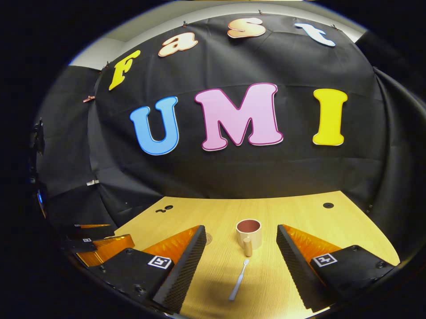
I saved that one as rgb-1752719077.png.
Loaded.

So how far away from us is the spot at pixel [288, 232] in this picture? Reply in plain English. The spot at pixel [288, 232] appears at a camera distance of 10.9 cm.
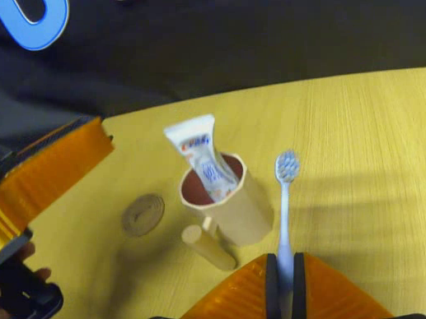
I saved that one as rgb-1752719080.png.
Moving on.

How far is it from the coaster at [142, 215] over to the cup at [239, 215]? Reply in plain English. The distance separating the coaster at [142, 215] and the cup at [239, 215] is roughly 23.2 cm.
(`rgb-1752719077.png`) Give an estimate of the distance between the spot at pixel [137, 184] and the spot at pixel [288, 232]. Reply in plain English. The distance from the spot at pixel [137, 184] to the spot at pixel [288, 232] is 100.0 cm.
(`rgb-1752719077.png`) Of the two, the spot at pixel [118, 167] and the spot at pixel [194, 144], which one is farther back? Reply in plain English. Of the spot at pixel [118, 167] and the spot at pixel [194, 144], the camera is farther from the spot at pixel [118, 167].
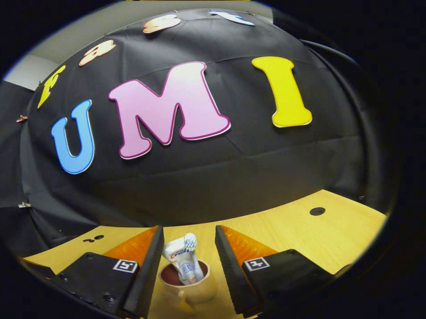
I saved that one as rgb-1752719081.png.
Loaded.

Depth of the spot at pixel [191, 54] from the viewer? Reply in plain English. The distance from the camera to the spot at pixel [191, 54] comes out to 38.9 cm.
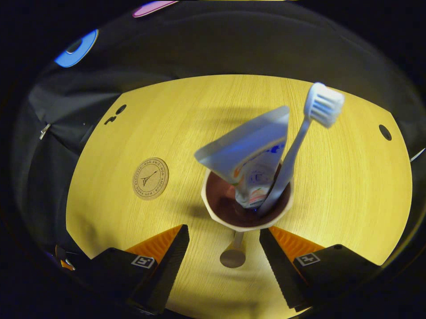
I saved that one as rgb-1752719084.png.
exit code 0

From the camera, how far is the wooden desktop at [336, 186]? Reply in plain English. From the lens, the wooden desktop at [336, 186] is about 17.5 cm away.
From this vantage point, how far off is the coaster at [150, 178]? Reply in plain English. The estimated depth of the coaster at [150, 178] from the camera is 27.4 cm.
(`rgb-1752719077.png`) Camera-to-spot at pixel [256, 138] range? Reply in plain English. The spot at pixel [256, 138] has a depth from the camera of 61.1 cm.
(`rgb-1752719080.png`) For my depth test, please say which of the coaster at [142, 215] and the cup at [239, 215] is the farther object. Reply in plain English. Ranking the coaster at [142, 215] and the cup at [239, 215] by depth, the farther comes out as the coaster.
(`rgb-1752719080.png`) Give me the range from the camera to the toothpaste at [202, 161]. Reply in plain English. The depth of the toothpaste at [202, 161] is 26.3 cm.
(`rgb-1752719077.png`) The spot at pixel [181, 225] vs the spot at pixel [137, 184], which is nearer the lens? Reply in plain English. Out of the spot at pixel [181, 225] and the spot at pixel [137, 184], closest to the camera is the spot at pixel [181, 225].
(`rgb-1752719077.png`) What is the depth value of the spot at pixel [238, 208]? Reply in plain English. The camera depth at the spot at pixel [238, 208] is 67.3 cm.
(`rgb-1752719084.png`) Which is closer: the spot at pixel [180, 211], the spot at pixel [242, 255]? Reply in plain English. Comparing the spot at pixel [180, 211] and the spot at pixel [242, 255], the smaller distance from the camera belongs to the spot at pixel [242, 255].
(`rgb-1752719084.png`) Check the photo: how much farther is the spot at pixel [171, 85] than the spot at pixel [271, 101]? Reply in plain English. Relative to the spot at pixel [271, 101], the spot at pixel [171, 85] is further back by 13.3 cm.
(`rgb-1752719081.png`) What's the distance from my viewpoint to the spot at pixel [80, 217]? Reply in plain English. The spot at pixel [80, 217] is at a depth of 46.7 cm.
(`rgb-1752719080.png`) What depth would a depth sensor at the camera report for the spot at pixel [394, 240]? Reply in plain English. From where the picture was taken, the spot at pixel [394, 240] is about 22.5 cm away.
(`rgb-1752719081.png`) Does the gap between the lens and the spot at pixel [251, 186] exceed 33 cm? Yes
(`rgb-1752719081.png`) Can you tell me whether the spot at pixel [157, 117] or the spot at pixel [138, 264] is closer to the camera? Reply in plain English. Of the spot at pixel [138, 264] and the spot at pixel [157, 117], the one nearer the lens is the spot at pixel [138, 264].
